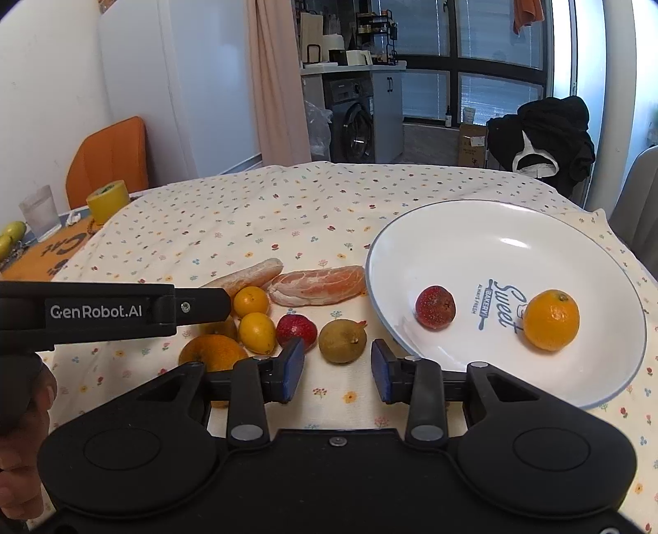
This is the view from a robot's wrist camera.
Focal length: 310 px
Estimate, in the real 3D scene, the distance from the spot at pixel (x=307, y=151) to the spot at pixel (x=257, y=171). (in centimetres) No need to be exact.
85 centimetres
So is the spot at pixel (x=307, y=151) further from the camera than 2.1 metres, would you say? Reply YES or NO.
NO
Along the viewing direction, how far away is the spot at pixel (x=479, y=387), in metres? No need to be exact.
0.07 metres
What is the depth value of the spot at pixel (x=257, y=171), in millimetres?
484 millimetres
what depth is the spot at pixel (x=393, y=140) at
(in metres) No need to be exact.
2.34 metres
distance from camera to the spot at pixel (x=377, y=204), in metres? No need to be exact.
0.34 metres
